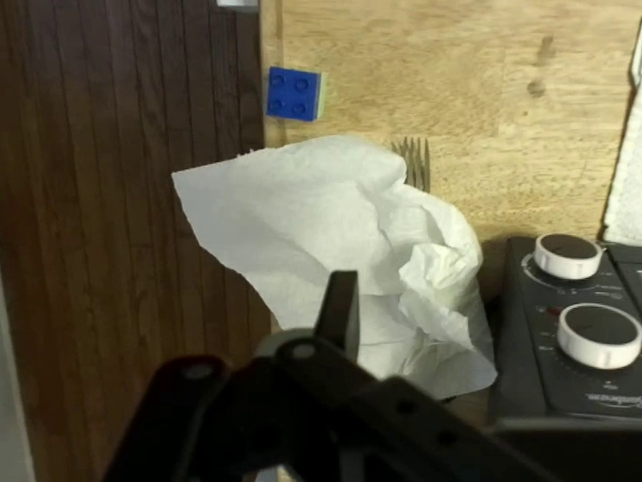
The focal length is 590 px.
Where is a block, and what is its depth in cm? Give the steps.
Location: (294, 85)
Edge pixels: (268, 90), (320, 98)
Span in pixels = √((320 − 268)² + (98 − 90)²) = 53 px
True span ≈ 3.5 cm
Depth = focal length × true span ÷ span in pixels = 590 × 3.5 ÷ 53 = 39.0 cm
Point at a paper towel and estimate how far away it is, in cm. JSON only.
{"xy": [304, 209], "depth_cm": 41.2}
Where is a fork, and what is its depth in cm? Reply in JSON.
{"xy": [412, 147], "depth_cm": 44.4}
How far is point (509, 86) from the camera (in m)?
0.43
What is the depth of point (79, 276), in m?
1.52
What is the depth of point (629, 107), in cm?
42.7
